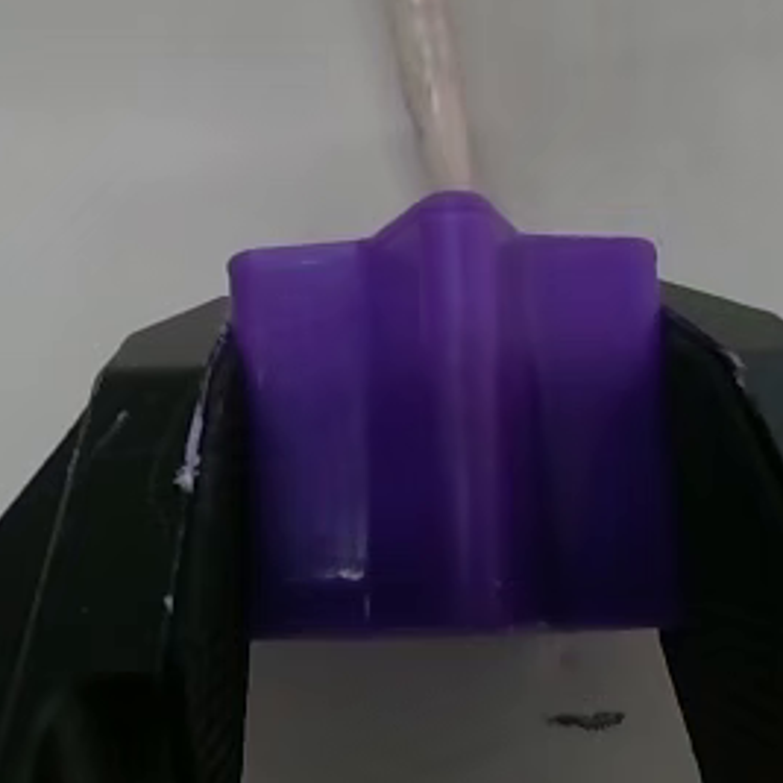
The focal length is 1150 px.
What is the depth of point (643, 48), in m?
0.111
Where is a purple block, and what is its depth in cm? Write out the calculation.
Location: (453, 368)
Edges: (440, 194), (463, 628)
Apparent span = √((463 − 440)² + (628 − 194)²) = 435 px
True span ≈ 3.0 cm
Distance = focal length × true span ÷ apparent span = 1150 × 3.0 ÷ 435 = 7.9 cm
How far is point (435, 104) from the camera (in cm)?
10.5
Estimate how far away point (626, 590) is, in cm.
7.8
